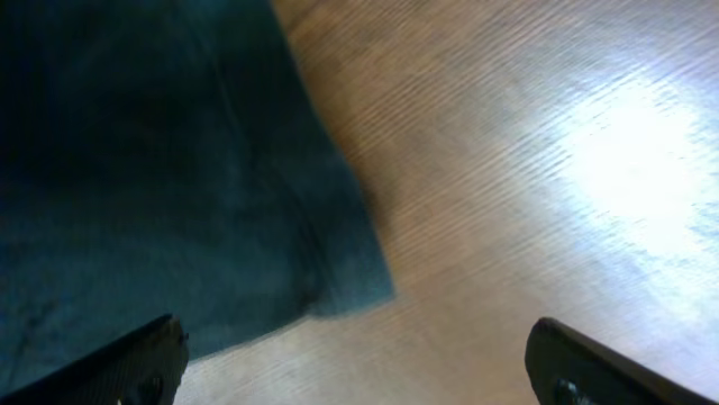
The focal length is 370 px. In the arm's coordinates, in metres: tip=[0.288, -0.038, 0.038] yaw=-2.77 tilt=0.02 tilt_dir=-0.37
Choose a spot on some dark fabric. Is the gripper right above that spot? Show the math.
Dark fabric: at (183, 213)
Going straight down, the gripper lands at: (358, 240)
Error right in the picture ≈ -0.066 m
Error up in the picture ≈ 0.011 m
Picture right, in the arm's axes = (cos(yaw), sin(yaw)) = (cos(-2.77), sin(-2.77)) = (-0.932, -0.363)
Picture up, in the arm's axes = (-sin(yaw), cos(yaw)) = (0.363, -0.932)
Move = error right · picture right + error up · picture up = -0.066 · (-0.932, -0.363) + 0.011 · (0.363, -0.932) = (0.066, 0.014) m
New position = tip + move = (0.288, -0.038) + (0.066, 0.014) = (0.354, -0.024) m
Length of the move = √(0.066² + 0.014²) = 0.067 m
Lined up (within 0.02 m)? 0.067 ≥ 0.02, so no
